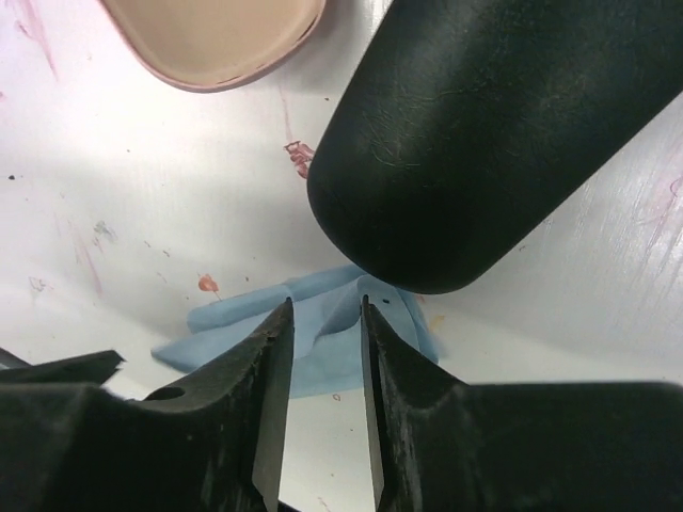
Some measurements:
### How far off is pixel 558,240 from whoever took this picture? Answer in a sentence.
The camera is 13.0 cm from pixel 558,240.

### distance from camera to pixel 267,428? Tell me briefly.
Around 9.7 cm.

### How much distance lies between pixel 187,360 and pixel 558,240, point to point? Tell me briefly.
Looks like 20.7 cm.

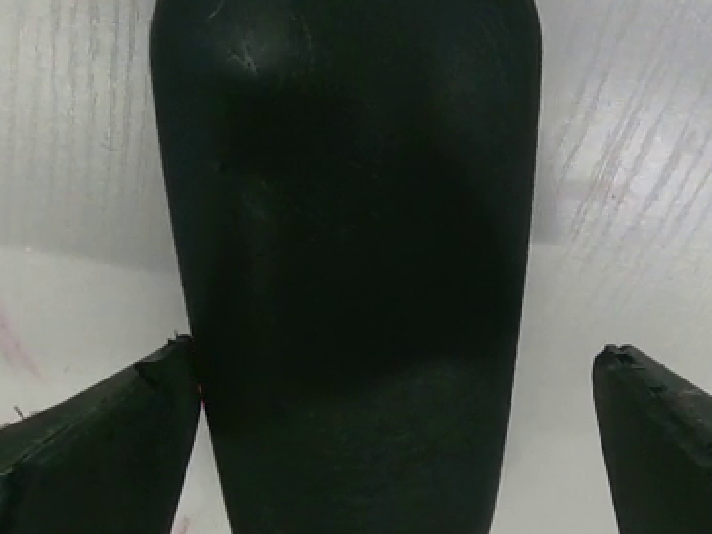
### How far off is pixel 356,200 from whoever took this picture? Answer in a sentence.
The camera is 12.4 cm from pixel 356,200.

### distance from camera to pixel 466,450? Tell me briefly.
Around 15.1 cm.

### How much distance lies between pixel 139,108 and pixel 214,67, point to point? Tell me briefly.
Looks like 4.0 cm.

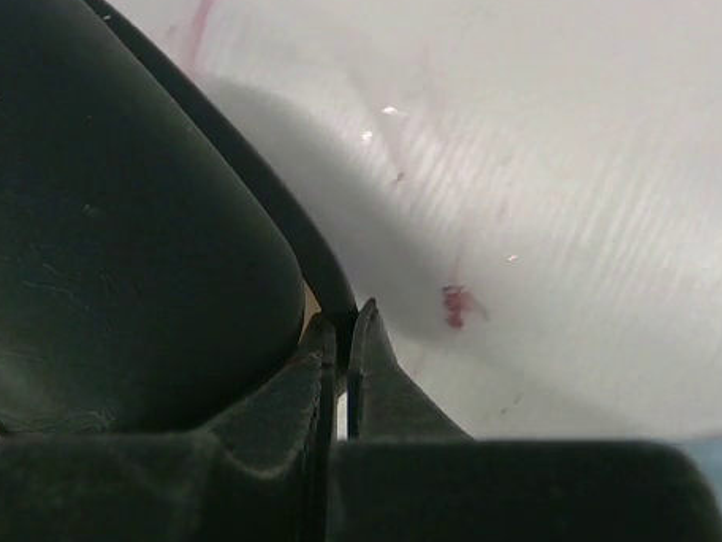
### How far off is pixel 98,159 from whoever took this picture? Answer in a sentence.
The camera is 12.3 cm from pixel 98,159.

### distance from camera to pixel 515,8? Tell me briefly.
Around 20.6 cm.

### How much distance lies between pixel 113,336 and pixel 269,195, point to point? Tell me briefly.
Looks like 4.7 cm.

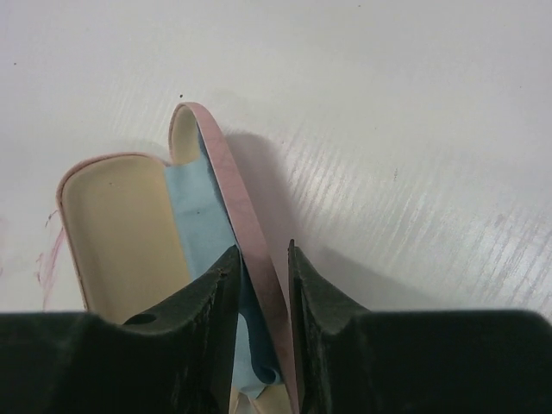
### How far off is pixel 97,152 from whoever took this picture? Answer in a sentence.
The camera is 22.9 cm from pixel 97,152.

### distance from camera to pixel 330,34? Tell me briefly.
Around 17.9 cm.

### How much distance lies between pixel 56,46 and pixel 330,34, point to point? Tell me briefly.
Looks like 20.5 cm.

